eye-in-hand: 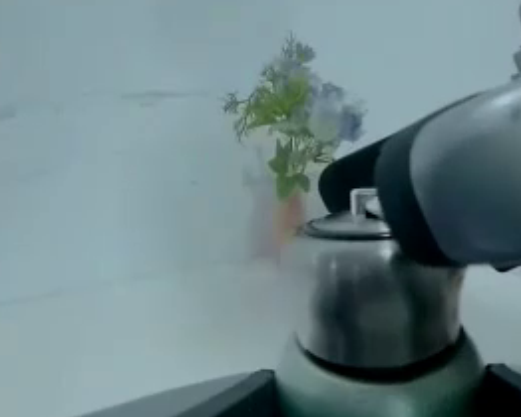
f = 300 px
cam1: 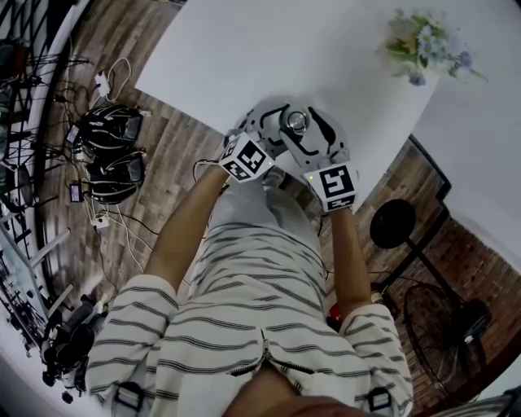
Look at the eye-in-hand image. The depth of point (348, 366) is 8.0 centimeters.
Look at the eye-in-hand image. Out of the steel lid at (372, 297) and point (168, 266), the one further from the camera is point (168, 266).
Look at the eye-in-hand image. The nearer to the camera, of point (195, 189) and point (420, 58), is point (195, 189).
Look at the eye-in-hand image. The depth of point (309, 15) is 55.9 centimeters.
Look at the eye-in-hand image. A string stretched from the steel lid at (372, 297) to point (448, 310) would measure 2.6 centimeters.
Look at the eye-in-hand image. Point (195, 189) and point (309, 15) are 40.8 centimeters apart.
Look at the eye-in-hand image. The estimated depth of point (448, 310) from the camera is 7.4 centimeters.
